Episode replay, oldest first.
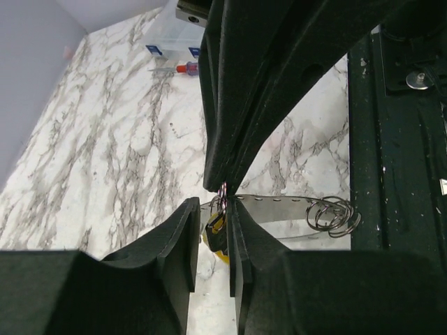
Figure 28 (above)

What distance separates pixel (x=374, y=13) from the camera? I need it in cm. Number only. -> 7.9
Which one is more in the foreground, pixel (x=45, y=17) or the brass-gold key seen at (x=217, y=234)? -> brass-gold key seen at (x=217, y=234)
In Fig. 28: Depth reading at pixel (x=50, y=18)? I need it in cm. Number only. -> 71.8
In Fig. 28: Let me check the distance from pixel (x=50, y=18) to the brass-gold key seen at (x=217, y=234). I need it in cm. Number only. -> 85.7
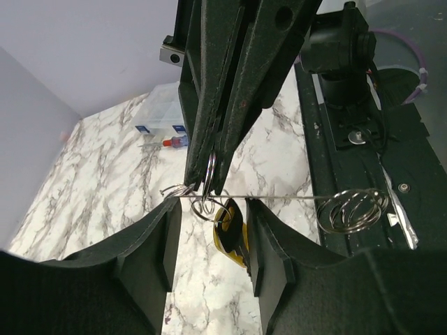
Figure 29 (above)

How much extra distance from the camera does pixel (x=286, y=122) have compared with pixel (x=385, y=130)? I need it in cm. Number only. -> 10.5
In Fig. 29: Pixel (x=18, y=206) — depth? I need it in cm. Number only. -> 69.1
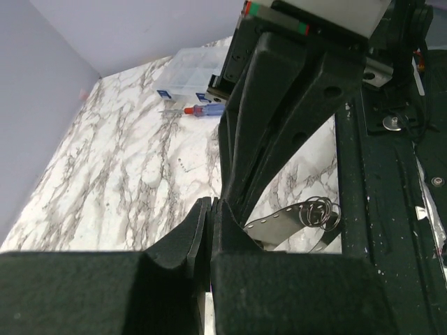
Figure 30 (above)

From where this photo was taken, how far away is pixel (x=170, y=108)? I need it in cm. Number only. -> 61.0
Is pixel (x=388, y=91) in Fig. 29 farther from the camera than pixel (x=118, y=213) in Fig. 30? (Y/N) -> N.
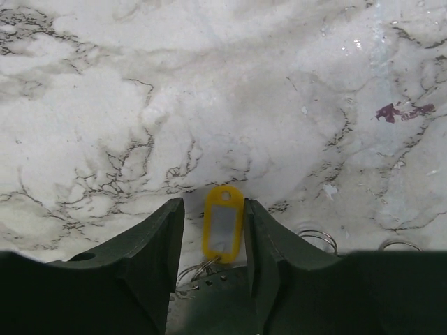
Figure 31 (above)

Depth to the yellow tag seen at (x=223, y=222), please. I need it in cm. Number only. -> 15.6
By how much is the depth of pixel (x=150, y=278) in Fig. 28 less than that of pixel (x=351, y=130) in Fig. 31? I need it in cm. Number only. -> 7.2
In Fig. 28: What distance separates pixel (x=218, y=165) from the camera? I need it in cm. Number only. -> 13.5
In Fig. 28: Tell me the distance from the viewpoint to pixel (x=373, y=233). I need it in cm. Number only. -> 27.0
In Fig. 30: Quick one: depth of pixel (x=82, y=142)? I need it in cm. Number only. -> 69.9
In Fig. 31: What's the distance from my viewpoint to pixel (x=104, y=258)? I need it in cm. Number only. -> 7.2
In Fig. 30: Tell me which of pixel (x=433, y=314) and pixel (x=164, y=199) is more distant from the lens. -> pixel (x=164, y=199)
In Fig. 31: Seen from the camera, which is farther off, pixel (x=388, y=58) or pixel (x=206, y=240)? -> pixel (x=206, y=240)
